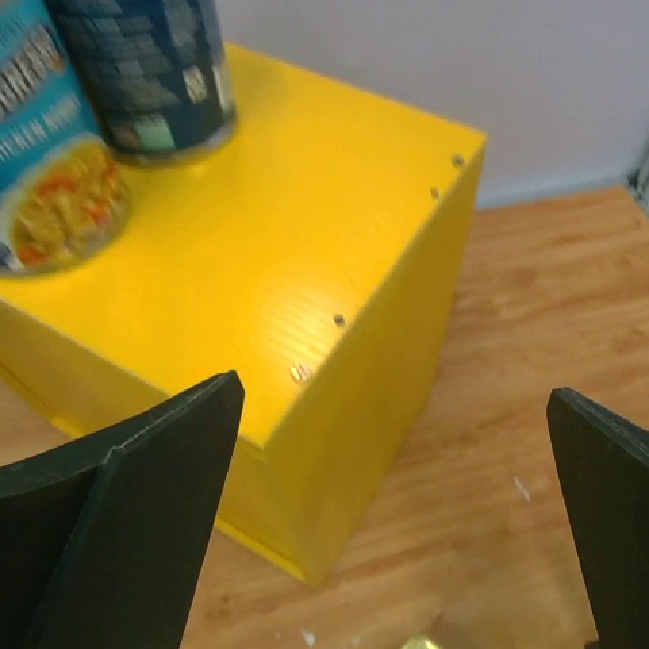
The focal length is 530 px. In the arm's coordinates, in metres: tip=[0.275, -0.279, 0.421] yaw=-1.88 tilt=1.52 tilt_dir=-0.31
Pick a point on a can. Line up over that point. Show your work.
Can: at (41, 195)
Spot straight below the gripper: (364, 623)
Gap right in the image ≈ -0.151 m
Gap up in the image ≈ 0.100 m
Image right, in the arm's axes = (cos(yaw), sin(yaw)) = (cos(-1.88), sin(-1.88)) = (-0.304, -0.953)
Image up, in the arm's axes = (-sin(yaw), cos(yaw)) = (0.953, -0.304)
Move = gap right · image right + gap up · image up = -0.151 · (-0.304, -0.953) + 0.100 · (0.953, -0.304) = (0.141, 0.114) m
New position = tip + move = (0.275, -0.279) + (0.141, 0.114) = (0.416, -0.165) m
Distance to move = √(0.141² + 0.114²) = 0.181 m
Lined up before the move (within 0.02 m)? 0.181 ≥ 0.02, so no
